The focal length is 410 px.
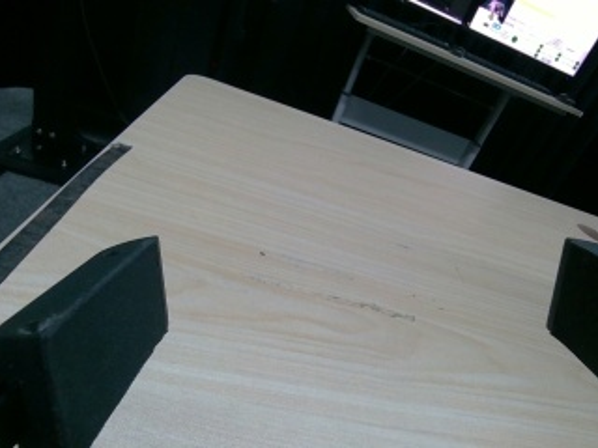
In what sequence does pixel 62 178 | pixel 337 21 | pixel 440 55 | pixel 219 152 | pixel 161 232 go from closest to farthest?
pixel 161 232 < pixel 219 152 < pixel 62 178 < pixel 440 55 < pixel 337 21

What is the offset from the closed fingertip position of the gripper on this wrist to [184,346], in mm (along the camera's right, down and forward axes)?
(-66, 46, 64)

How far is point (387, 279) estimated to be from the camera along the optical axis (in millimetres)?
266

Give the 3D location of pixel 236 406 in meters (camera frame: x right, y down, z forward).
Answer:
(-0.025, 0.072, 0.161)

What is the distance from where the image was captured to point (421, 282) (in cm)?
27.6

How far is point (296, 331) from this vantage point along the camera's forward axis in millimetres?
203

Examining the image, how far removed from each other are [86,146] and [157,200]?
4.119 feet

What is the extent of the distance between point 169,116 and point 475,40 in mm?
1799

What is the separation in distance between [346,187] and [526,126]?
2.21 m

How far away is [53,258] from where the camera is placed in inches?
7.57

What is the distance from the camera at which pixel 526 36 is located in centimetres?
171.9

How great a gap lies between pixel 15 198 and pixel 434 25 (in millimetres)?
1699

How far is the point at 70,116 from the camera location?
1274mm

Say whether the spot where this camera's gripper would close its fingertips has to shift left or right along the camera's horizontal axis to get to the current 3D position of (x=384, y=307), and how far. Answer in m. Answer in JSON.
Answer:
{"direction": "right", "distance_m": 0.035}

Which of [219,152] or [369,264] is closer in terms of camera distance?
[369,264]

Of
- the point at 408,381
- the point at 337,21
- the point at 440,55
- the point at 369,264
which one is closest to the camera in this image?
the point at 408,381

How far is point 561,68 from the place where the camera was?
5.844 ft

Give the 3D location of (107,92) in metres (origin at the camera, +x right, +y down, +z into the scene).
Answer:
(-0.609, -0.421, 1.316)

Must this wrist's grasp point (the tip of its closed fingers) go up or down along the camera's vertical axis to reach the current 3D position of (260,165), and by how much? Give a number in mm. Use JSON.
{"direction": "up", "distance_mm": 56}

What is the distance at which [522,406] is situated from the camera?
210 millimetres

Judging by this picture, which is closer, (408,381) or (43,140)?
(408,381)

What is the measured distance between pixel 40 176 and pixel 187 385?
1312 millimetres

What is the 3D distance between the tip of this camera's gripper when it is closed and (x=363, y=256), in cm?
17.0

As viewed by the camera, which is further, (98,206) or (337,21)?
(337,21)

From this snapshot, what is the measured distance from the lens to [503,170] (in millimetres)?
2273

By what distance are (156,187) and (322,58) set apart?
194.5 cm

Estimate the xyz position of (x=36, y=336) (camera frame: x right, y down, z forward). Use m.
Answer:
(-0.035, 0.015, 0.056)
